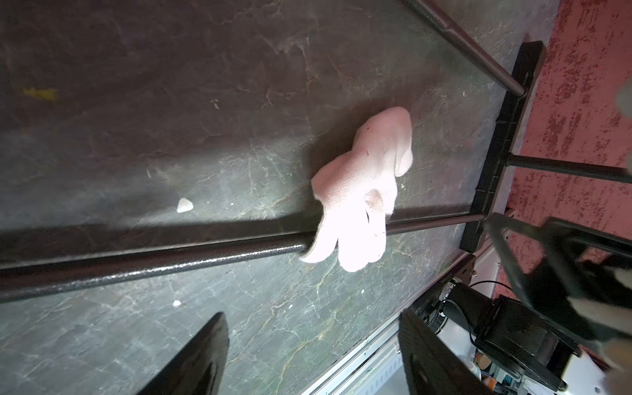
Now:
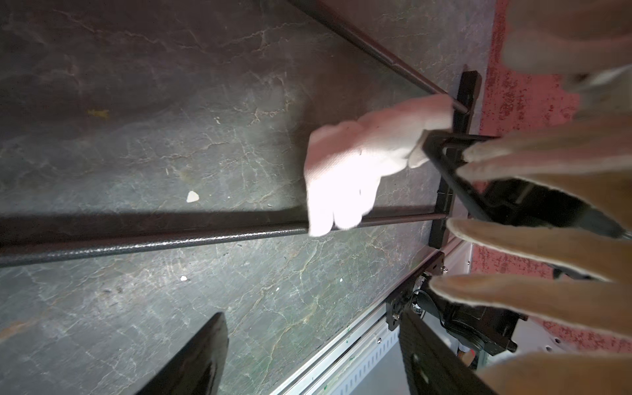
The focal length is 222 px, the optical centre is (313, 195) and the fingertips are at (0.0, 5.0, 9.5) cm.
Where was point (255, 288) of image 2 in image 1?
[264, 307]
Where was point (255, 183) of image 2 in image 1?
[265, 186]
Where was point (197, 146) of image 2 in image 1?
[189, 140]
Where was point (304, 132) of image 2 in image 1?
[328, 120]
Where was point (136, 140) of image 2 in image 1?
[102, 132]
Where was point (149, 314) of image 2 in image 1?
[136, 346]
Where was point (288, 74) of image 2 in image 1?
[311, 41]
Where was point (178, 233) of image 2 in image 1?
[167, 255]
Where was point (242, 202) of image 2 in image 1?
[248, 210]
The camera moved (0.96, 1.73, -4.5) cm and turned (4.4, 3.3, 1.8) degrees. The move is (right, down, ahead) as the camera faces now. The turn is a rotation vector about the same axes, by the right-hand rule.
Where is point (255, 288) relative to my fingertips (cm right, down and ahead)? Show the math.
In image 1: (264, 307)
Lens distortion: small
Without the rotation = (264, 307) rotated by (-4.4, -3.3, -1.8) degrees = (252, 333)
Disparity in y = 333 - 288 = 45 px
Pixels from centre = 333 - 195 = 138 px
Depth = (focal length * move down - pixels from centre * move ahead) / disparity = (222 * 1.73 - 138 * (-4.5)) / 45 = (384.06 - (-621)) / 45 = 1005.06 / 45 = 22.3 cm
Right of the camera ~ -5.8 cm
Down from the camera ~ 8.6 cm
Offset = (right, down, depth) - fingertips = (-5.8, 8.6, 22.3) - (0.0, 5.0, 9.5) = (-5.8, 3.6, 12.8) cm
Is that point where the fingertips would close? no
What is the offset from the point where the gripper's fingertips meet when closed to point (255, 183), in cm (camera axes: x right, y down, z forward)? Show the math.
In image 1: (265, 186)
Lens distortion: small
Without the rotation = (265, 186) rotated by (-4.4, -3.3, -1.8) degrees = (251, 205)
Disparity in y = 205 - 183 = 22 px
Pixels from centre = 205 - 195 = 10 px
Depth = (focal length * move down - pixels from centre * move ahead) / disparity = (222 * 1.73 - 10 * (-4.5)) / 22 = (384.06 - (-45)) / 22 = 429.06 / 22 = 19.5 cm
Right of the camera = (x - centre x) * depth / focal length = (255 - 313) * 19.5 / 222 = -5.1 cm
Down from the camera = (y - centre y) * depth / focal length = (183 - 195) * 19.5 / 222 = -1.1 cm
Offset = (right, down, depth) - fingertips = (-5.1, -1.1, 19.5) - (0.0, 5.0, 9.5) = (-5.1, -6.1, 10.0) cm
Is that point where the fingertips would close? no
